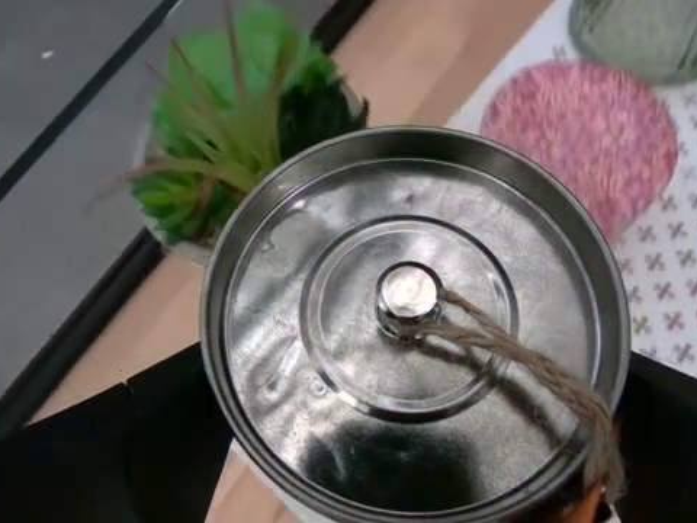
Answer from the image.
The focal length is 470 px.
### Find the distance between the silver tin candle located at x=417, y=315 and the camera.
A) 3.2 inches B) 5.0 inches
A

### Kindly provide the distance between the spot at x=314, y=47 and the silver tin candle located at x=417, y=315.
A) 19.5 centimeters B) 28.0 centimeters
A

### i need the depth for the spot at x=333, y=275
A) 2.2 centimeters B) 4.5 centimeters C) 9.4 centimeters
C

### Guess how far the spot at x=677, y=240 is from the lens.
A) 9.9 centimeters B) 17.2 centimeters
B

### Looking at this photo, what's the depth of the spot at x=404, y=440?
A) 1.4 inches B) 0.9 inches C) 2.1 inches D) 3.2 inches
D

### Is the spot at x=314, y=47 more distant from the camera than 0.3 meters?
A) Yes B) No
B

